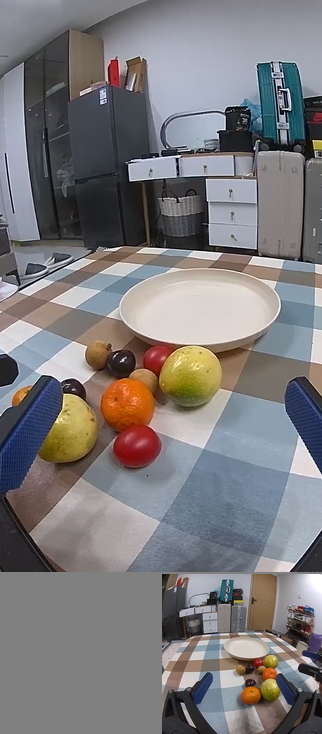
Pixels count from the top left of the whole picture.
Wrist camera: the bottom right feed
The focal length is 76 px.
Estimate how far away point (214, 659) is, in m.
0.302
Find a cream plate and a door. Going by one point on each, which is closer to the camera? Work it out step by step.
Cream plate: at (234, 646), depth ≈ 38.6 cm
Door: at (262, 602), depth ≈ 213.2 cm
Depths: 38.6 < 213.2
Answer: cream plate
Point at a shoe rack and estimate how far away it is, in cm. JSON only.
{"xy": [300, 619], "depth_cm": 126.4}
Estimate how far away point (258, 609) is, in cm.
224.9
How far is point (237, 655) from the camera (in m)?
0.325
